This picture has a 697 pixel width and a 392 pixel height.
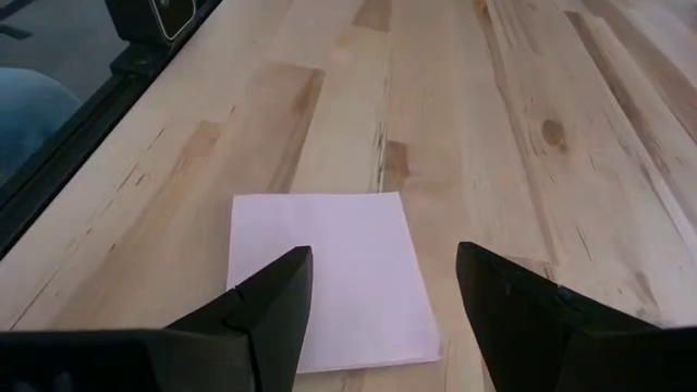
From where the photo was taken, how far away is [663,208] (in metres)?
0.20

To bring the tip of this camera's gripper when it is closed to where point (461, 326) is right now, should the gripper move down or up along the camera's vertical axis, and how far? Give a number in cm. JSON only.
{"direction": "down", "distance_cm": 3.2}

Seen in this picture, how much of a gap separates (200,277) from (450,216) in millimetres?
114

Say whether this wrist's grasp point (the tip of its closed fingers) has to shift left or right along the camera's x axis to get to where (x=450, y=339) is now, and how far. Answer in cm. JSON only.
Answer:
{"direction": "right", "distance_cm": 2.6}

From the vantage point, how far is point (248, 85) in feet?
0.69

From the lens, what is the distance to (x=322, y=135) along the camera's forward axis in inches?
7.64

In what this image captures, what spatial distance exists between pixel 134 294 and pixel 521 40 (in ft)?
1.10

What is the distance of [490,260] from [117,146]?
0.568 ft

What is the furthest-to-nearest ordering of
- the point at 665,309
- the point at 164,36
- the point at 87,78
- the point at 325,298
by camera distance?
the point at 87,78 → the point at 164,36 → the point at 665,309 → the point at 325,298

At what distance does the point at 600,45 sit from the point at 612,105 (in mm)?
103

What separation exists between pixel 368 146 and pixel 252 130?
0.06m

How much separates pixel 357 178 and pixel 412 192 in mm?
28

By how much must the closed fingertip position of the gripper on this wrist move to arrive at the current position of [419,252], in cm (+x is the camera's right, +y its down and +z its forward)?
(1.8, 0.6, 4.7)

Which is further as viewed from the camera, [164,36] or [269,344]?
[164,36]

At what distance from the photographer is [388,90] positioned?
22.9cm

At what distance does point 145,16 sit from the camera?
19.1 cm

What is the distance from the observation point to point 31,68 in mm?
1376

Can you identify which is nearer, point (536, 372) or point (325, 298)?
point (536, 372)

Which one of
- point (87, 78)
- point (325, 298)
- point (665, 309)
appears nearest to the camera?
point (325, 298)

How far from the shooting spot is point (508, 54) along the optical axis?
287mm

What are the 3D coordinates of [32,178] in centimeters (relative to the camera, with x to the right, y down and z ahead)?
(-13.8, -0.8, 15.0)

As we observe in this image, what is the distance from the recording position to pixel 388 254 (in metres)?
0.15

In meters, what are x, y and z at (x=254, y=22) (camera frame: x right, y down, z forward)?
(-0.074, -0.128, 0.258)

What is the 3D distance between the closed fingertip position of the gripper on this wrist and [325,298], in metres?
0.04

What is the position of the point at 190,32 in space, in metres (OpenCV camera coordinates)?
(-0.110, -0.110, 0.234)

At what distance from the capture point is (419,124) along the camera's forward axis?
0.21 m

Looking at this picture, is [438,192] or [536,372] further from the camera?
[438,192]
